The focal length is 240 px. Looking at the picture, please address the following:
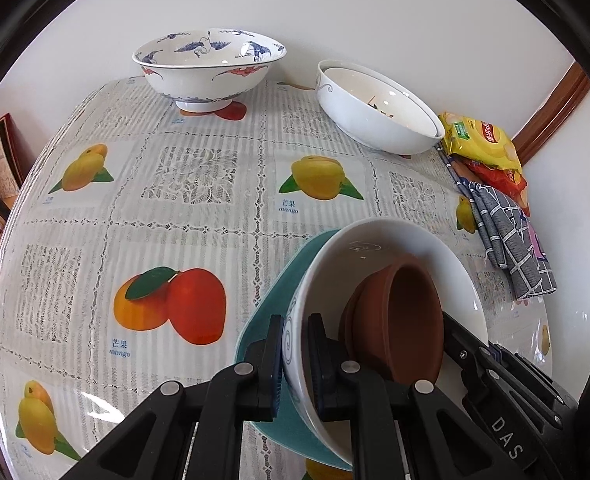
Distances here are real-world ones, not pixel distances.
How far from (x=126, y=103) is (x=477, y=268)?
519 millimetres

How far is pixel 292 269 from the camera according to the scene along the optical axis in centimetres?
13.1

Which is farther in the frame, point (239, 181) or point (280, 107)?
point (280, 107)

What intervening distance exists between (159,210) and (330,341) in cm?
16.1

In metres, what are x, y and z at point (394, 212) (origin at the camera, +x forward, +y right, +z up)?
(0.244, 0.107, 0.031)

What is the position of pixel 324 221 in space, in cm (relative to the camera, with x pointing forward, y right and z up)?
(21.0, 2.6, 1.7)

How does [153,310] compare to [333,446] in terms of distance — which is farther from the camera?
[153,310]

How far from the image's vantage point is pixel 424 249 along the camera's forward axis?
0.124 m

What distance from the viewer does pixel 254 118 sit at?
261 millimetres

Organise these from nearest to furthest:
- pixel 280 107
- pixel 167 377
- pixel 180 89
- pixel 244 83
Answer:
pixel 167 377 → pixel 180 89 → pixel 244 83 → pixel 280 107

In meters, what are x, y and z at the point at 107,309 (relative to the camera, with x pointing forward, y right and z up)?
(0.125, -0.131, -0.045)

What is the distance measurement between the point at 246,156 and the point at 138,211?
0.113 meters

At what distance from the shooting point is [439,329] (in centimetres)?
11.3

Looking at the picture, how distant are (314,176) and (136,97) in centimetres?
27.9

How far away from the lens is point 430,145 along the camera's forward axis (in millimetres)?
252

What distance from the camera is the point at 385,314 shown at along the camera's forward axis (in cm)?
8.2

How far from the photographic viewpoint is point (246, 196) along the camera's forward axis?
0.198m

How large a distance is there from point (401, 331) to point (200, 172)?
19.9 cm

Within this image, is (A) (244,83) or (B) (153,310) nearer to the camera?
(B) (153,310)

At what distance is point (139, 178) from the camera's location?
17.9 centimetres

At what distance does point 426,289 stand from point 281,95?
0.322m

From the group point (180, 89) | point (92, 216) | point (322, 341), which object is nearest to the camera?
point (322, 341)

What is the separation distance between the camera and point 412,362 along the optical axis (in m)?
0.103
